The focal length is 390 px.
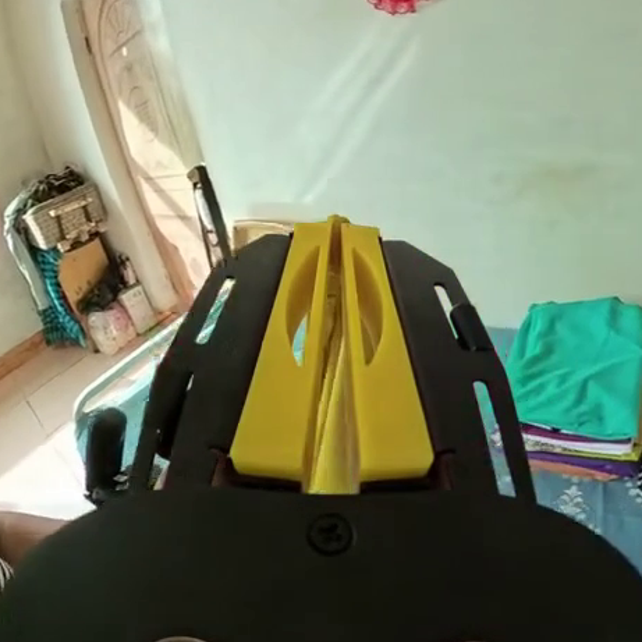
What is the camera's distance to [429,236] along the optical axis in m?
1.170

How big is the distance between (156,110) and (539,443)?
2.078 m

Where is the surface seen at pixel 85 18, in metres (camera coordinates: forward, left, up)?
(1.651, 1.483, 1.741)

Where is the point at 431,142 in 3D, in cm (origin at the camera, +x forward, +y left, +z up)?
(98.8, -31.1, 48.9)

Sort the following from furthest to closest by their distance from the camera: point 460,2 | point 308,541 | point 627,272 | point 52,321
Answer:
point 52,321, point 627,272, point 460,2, point 308,541

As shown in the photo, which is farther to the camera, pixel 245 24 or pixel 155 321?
pixel 155 321

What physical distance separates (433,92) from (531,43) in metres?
0.293

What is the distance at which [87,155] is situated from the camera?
7.333ft

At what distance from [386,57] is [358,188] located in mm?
429

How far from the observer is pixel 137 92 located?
5.637 ft

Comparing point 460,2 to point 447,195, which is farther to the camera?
point 447,195

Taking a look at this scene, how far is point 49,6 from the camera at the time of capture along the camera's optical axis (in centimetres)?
163.3

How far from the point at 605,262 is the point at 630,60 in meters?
0.532

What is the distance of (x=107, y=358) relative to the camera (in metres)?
2.658

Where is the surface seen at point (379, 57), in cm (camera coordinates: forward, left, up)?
(91.1, -16.3, 72.0)

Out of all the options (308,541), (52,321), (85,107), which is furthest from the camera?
(52,321)

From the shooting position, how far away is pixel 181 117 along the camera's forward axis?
1595 millimetres

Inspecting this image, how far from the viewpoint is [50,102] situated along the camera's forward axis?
2217 millimetres

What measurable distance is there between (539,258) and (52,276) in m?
2.831

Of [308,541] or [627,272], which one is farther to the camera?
[627,272]

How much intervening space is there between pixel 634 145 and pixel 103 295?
3.026 meters

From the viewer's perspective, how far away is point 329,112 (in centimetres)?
110.3

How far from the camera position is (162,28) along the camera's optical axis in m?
1.345
